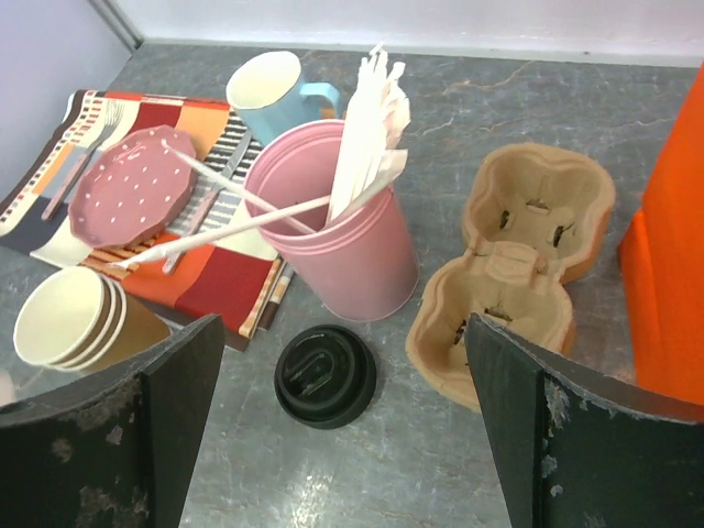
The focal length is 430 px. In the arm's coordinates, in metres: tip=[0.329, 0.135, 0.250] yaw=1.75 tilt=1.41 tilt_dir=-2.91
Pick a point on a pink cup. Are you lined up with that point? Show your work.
Pink cup: at (360, 264)
Where the gripper would land, going straight down: (428, 434)
Gap right in the image: about -0.027 m
Gap up in the image: about 0.100 m
Image right, in the arm's axes = (cos(yaw), sin(yaw)) = (cos(1.75), sin(1.75)) = (-0.178, 0.984)
Image up, in the arm's axes = (-sin(yaw), cos(yaw)) = (-0.984, -0.178)
Move = gap right * image right + gap up * image up = -0.027 * (-0.178, 0.984) + 0.100 * (-0.984, -0.178) = (-0.094, -0.044) m
Goal = tip + move = (0.329, 0.135) + (-0.094, -0.044) = (0.235, 0.091) m
Length of the move = sqrt((-0.094)^2 + (-0.044)^2) = 0.104 m
Lined up (within 0.02 m)? 0.104 >= 0.02, so no
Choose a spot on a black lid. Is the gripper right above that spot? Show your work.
Black lid: at (326, 367)
Where the gripper would land, going straight down: (428, 434)
Gap right in the image: about -0.078 m
Gap up in the image: about 0.053 m
Image right, in the arm's axes = (cos(yaw), sin(yaw)) = (cos(1.75), sin(1.75)) = (-0.178, 0.984)
Image up, in the arm's axes = (-sin(yaw), cos(yaw)) = (-0.984, -0.178)
Move = gap right * image right + gap up * image up = -0.078 * (-0.178, 0.984) + 0.053 * (-0.984, -0.178) = (-0.038, -0.086) m
Goal = tip + move = (0.329, 0.135) + (-0.038, -0.086) = (0.291, 0.049) m
Length of the move = sqrt((-0.038)^2 + (-0.086)^2) = 0.094 m
Lined up (within 0.02 m)? 0.094 >= 0.02, so no
